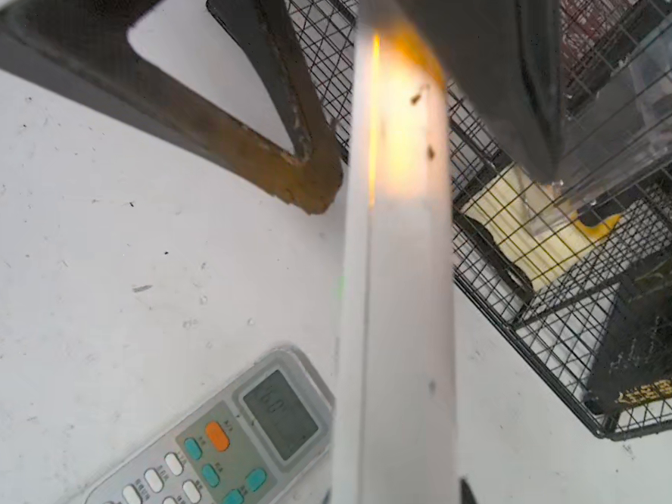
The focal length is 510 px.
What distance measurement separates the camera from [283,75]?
0.129m

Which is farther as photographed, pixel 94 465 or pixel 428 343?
pixel 94 465

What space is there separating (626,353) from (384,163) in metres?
0.334

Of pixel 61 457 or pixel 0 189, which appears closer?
pixel 61 457

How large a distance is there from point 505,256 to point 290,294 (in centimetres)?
13.6

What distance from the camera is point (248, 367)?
0.912ft

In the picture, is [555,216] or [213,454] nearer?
[213,454]

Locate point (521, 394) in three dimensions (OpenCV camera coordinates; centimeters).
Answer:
(12.5, 8.8, 33.2)

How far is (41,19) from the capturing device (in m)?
0.092

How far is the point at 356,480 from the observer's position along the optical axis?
6.1 centimetres

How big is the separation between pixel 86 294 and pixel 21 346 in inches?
1.28

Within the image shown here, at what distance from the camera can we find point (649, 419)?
12.42 inches

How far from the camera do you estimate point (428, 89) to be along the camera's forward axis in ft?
0.260

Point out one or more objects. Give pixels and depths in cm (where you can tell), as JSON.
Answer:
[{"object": "slim white remote control", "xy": [395, 366]}, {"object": "screen", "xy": [280, 416], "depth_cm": 25.9}]

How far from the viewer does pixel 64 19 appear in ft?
0.310

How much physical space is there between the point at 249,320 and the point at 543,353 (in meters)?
0.205

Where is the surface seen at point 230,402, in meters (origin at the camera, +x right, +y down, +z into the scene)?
(-0.047, 0.065, 0.253)

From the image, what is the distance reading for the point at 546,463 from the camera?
0.318 m
